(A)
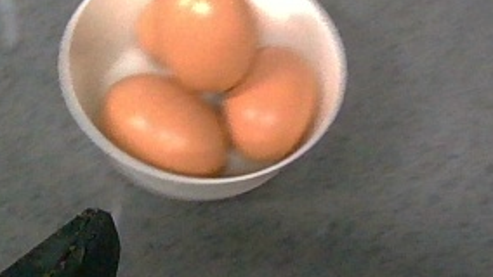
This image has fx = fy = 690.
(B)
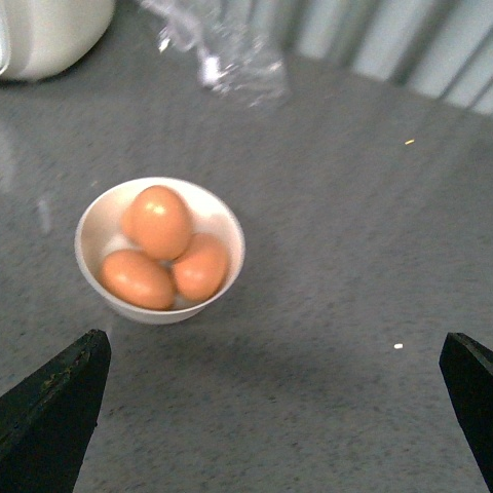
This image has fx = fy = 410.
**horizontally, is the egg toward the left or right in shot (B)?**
left

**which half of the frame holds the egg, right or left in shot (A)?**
left

